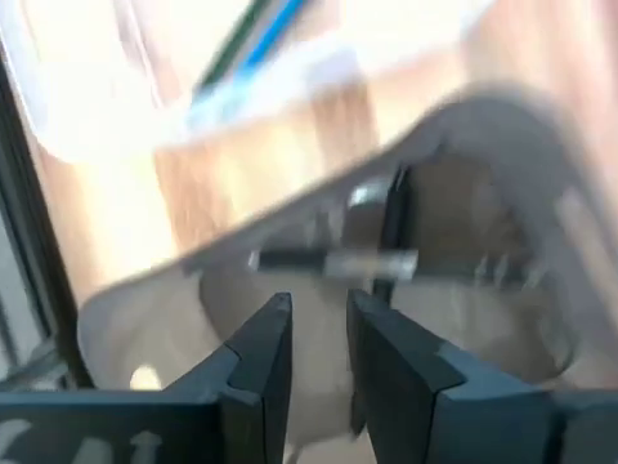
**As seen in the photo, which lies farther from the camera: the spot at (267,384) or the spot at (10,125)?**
The spot at (10,125), by depth.

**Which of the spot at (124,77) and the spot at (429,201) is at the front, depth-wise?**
The spot at (429,201) is the nearer one.

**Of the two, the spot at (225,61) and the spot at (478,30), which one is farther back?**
I'd go with the spot at (225,61).

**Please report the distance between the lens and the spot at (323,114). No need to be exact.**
About 21 centimeters.

